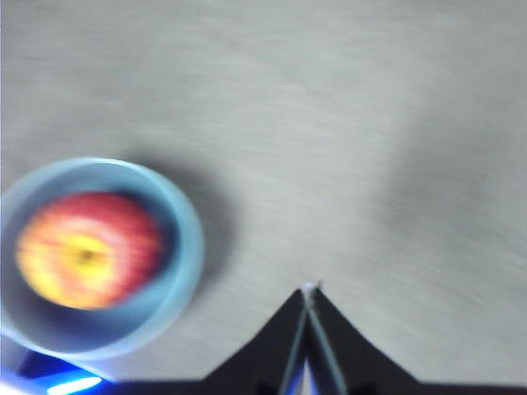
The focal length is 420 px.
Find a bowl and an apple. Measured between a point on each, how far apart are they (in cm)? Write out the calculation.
Bowl: pixel (63, 332), depth ≈ 26.0 cm
Apple: pixel (90, 247), depth ≈ 25.0 cm
Difference across the image ≈ 5.7 cm
Depth difference = 26.0 - 25.0 = 1.0 cm
Total distance = √(difference across the image² + depth difference²) = √(5.7² + 1.0²) = 5.8 cm
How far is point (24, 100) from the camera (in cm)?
31.9
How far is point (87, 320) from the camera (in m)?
0.278
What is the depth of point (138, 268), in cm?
25.8
